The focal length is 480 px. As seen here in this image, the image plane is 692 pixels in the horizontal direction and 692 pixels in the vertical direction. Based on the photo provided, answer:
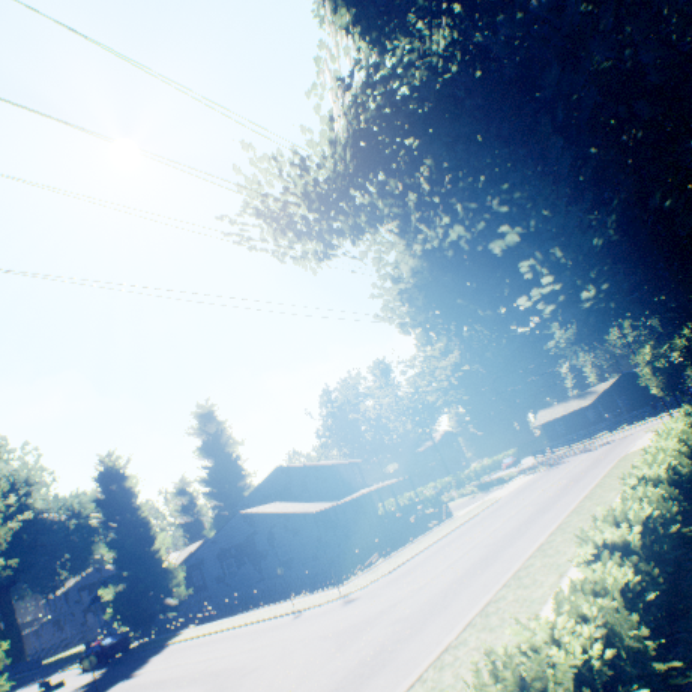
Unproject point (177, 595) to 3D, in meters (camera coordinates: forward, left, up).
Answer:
(37.54, 14.03, -20.78)

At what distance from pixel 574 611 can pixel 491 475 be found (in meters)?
73.4

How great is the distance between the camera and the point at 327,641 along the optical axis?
609 inches

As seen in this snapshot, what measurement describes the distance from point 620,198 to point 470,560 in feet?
49.6

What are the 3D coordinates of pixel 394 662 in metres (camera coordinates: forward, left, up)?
(11.37, -1.16, -7.85)

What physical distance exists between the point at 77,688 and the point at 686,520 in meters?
32.4

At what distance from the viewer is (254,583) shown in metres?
36.4

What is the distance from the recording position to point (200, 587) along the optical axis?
2127 inches

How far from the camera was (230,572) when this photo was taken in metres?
40.7

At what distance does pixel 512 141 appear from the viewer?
29.6 feet

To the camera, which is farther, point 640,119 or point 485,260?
point 485,260

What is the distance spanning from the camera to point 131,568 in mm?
37322

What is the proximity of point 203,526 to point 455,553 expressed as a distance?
190ft

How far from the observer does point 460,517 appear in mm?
35373

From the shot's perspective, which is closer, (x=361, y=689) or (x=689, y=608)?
(x=689, y=608)

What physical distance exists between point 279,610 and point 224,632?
3724 millimetres

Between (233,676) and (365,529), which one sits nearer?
(233,676)

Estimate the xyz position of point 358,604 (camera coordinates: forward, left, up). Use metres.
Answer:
(19.47, -0.45, -10.92)

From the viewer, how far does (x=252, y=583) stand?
120ft

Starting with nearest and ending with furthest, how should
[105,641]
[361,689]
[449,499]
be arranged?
1. [361,689]
2. [105,641]
3. [449,499]

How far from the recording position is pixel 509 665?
18.0 ft

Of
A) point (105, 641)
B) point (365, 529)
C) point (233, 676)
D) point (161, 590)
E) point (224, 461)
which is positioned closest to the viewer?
point (233, 676)

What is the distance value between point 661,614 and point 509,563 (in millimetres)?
9021
